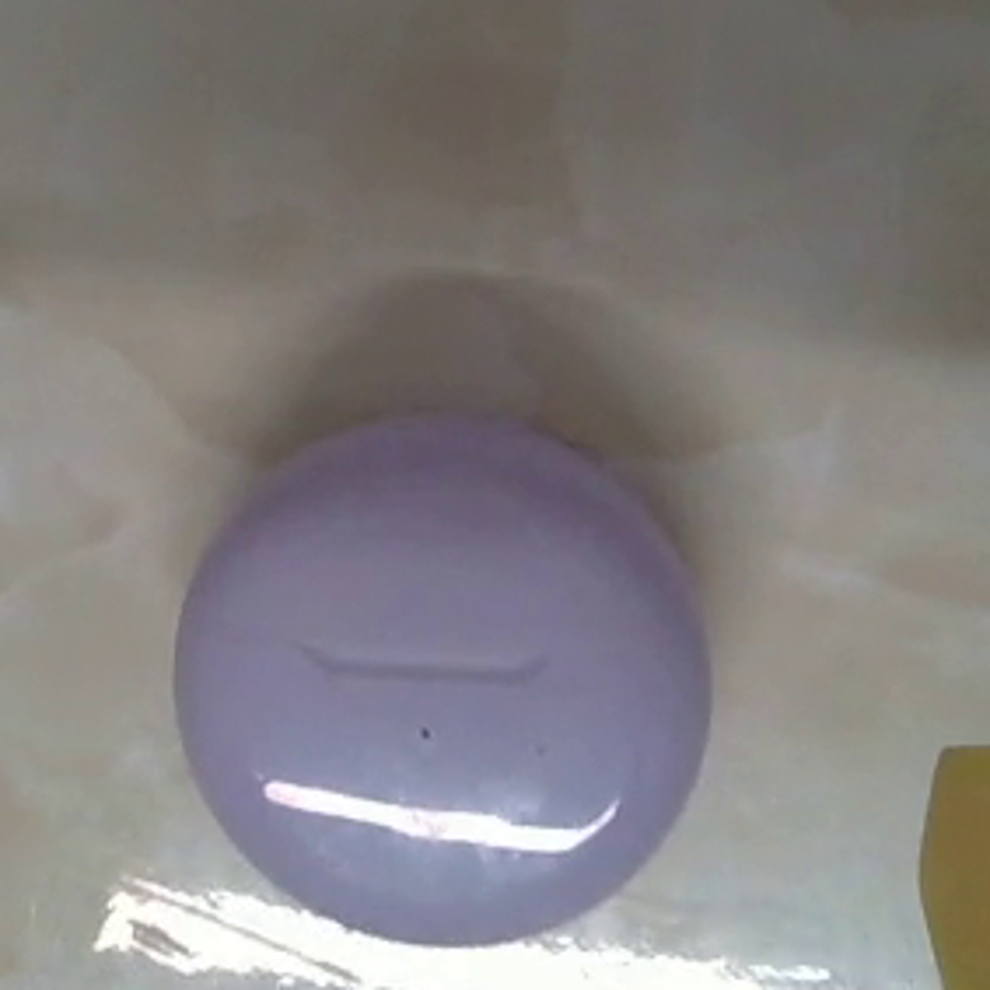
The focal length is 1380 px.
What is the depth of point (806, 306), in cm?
13.1
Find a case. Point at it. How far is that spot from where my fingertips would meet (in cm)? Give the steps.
Where the fingertips would meet: pixel (450, 814), depth ≈ 9.3 cm
Case: pixel (442, 729), depth ≈ 12.1 cm
Forward = object depth - fingertip depth = 12.1 - 9.3 = 2.8 cm
Right of the fingertips ≈ -0.1 cm
Down from the fingertips ≈ 0.3 cm
Distance = √(forward² + right² + down²) = √(2.8² + (-0.1)² + 0.3²) = 2.8 cm
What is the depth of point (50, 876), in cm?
14.8
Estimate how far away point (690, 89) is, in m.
0.13
